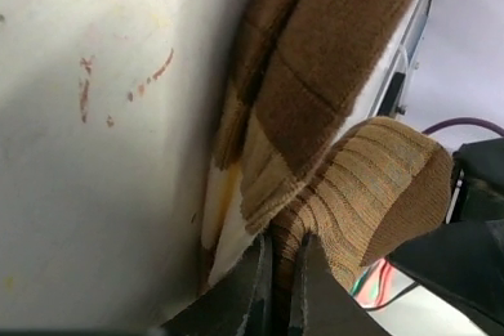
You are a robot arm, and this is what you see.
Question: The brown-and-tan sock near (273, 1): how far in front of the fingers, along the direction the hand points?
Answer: about 1.0 cm

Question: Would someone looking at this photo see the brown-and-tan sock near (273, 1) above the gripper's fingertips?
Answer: yes

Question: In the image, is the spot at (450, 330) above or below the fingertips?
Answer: below

